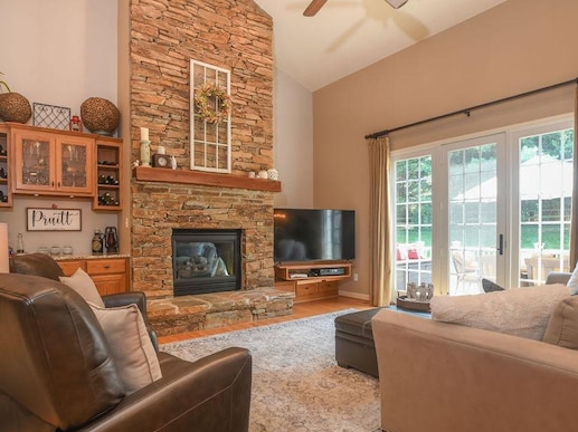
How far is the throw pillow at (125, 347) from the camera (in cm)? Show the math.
Endpoints: (93, 304), (131, 393)
True span: about 34.4 cm
Span in the image = sqrt((131 - 93)^2 + (393 - 304)^2) = 97 px
Focal length: about 350 px
Distance from the camera = focal length * true span / span in the image = 350 * 34.4 / 97 = 124.1 cm
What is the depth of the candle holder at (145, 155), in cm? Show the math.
Endpoints: (145, 140), (145, 166)
True span: about 29.8 cm
Span in the image = 166 - 140 = 26 px
Distance from the camera = focal length * true span / span in the image = 350 * 29.8 / 26 = 401.2 cm
